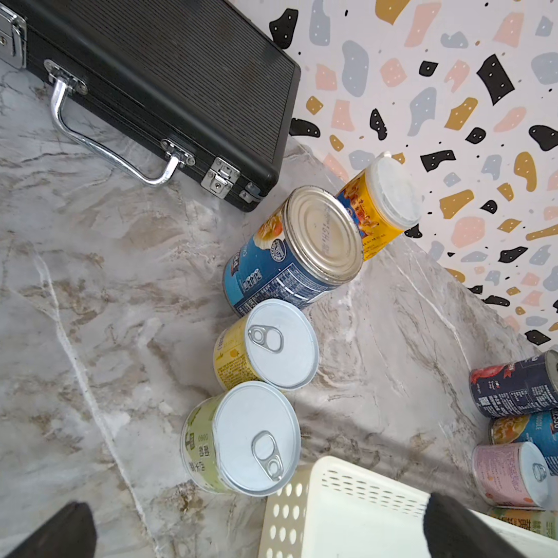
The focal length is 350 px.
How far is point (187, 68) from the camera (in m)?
0.331
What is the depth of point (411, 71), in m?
0.429
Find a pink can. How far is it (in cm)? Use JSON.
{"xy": [510, 469], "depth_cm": 43.6}
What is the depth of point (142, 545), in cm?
24.3
